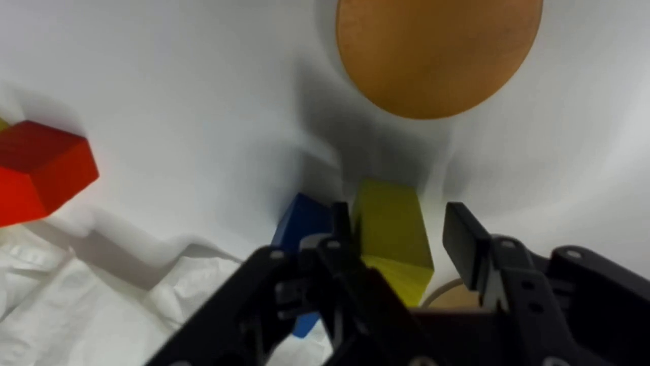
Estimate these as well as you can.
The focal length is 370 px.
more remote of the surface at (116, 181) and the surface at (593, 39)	the surface at (116, 181)
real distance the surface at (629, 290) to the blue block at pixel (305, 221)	120 mm
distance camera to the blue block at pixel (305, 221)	177 mm
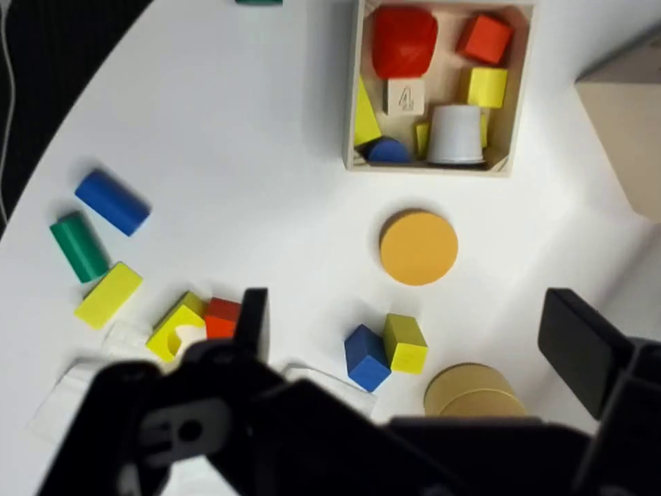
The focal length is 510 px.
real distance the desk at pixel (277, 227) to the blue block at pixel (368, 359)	149 mm
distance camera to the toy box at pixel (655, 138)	386 mm
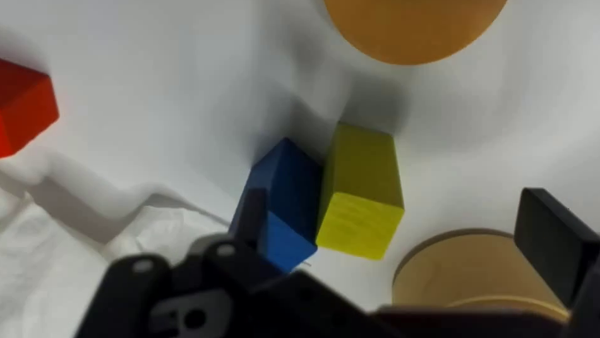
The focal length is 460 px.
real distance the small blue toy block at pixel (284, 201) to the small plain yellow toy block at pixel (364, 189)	33 mm
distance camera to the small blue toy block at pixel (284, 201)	189 mm
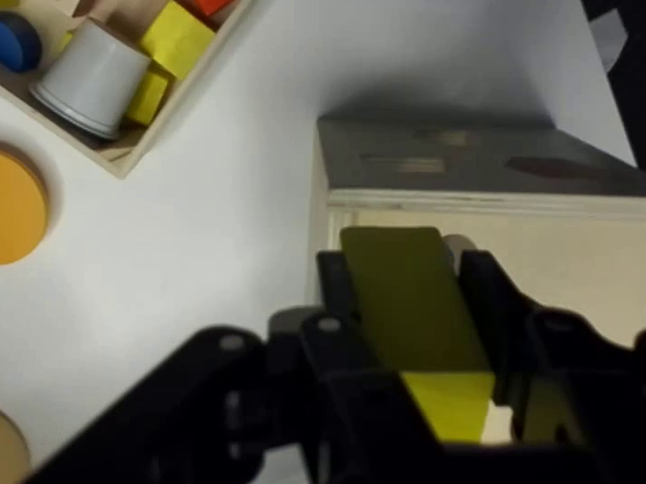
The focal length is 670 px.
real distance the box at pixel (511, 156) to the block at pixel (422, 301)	173 mm
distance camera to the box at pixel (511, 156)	312 mm
